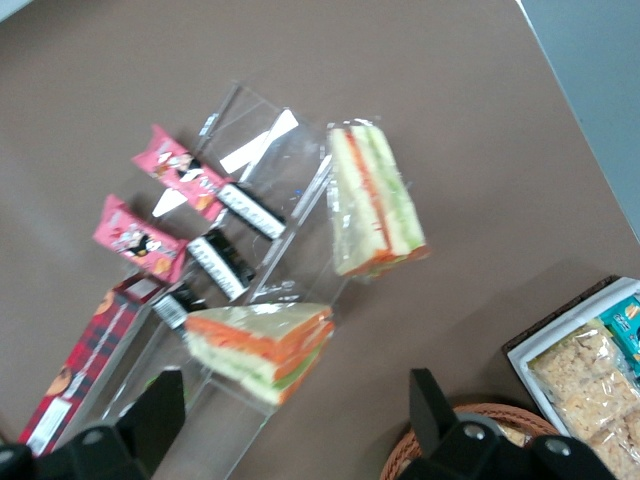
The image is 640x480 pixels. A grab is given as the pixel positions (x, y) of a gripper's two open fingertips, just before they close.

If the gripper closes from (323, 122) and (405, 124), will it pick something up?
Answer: No

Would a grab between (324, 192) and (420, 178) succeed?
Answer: Yes

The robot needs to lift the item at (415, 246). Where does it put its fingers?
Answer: [[327, 206], [425, 192]]

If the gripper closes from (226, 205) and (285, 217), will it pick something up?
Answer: No

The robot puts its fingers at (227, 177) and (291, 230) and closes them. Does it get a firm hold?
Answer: Yes

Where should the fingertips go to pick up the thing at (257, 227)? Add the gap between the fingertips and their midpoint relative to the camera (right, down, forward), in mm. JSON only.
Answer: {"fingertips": [[240, 228], [269, 191]], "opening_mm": 52, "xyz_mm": [-76, -33, 422]}

